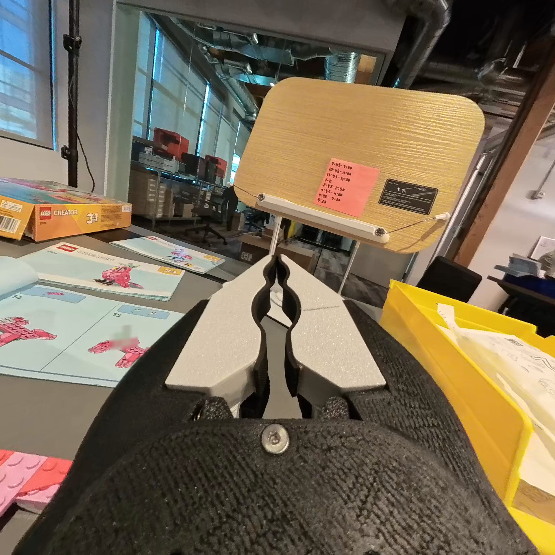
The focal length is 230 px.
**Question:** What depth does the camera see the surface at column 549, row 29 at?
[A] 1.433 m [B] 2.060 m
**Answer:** [B] 2.060 m

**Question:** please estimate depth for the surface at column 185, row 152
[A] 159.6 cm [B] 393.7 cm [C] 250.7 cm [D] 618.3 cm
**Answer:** [B] 393.7 cm

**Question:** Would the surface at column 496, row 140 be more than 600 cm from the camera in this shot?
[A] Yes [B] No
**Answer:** [B] No

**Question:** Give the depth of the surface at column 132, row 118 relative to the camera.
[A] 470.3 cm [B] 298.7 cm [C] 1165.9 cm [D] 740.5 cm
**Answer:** [B] 298.7 cm

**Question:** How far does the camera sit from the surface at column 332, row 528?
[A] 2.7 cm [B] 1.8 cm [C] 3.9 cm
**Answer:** [C] 3.9 cm

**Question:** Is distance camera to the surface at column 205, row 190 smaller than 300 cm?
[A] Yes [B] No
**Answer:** [B] No

